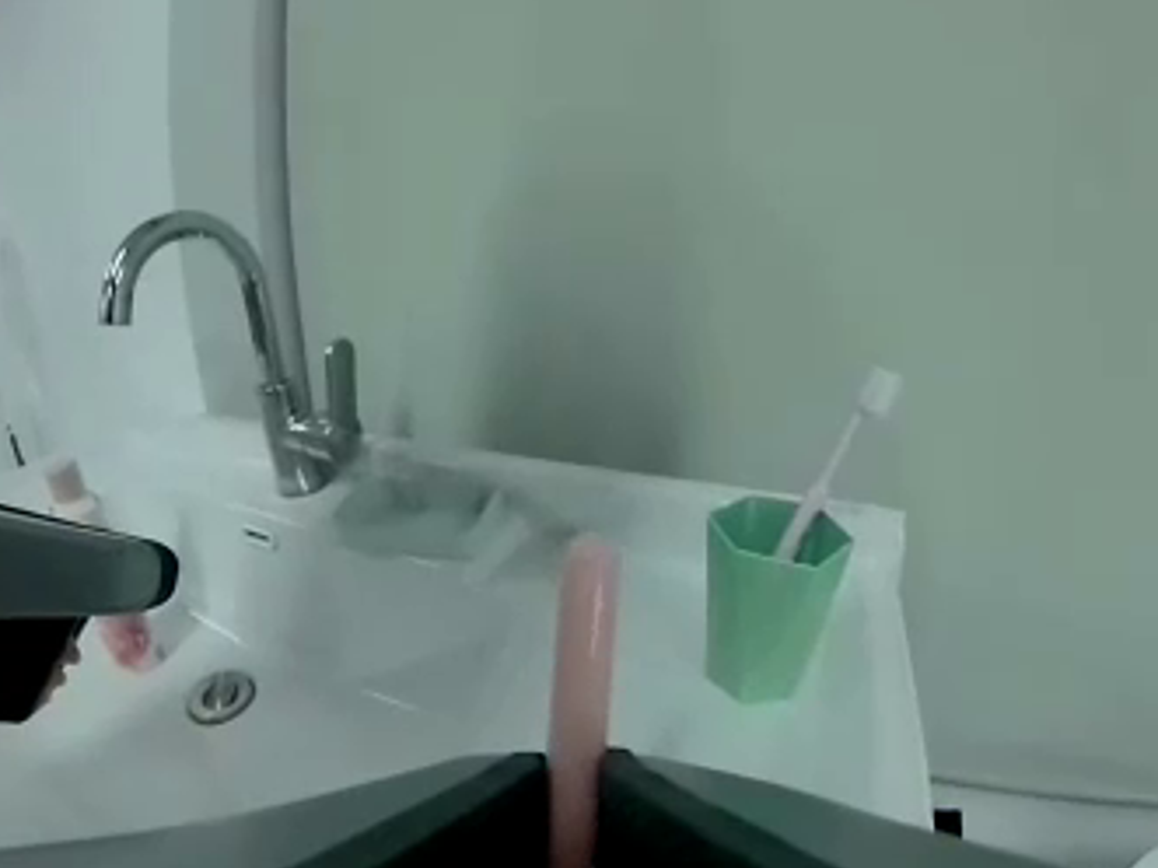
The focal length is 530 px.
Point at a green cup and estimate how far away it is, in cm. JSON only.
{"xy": [767, 610], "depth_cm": 23.4}
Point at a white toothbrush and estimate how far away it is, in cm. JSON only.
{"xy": [876, 393], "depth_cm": 23.9}
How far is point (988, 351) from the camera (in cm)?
37.2
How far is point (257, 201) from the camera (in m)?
0.591
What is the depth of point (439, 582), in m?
0.368
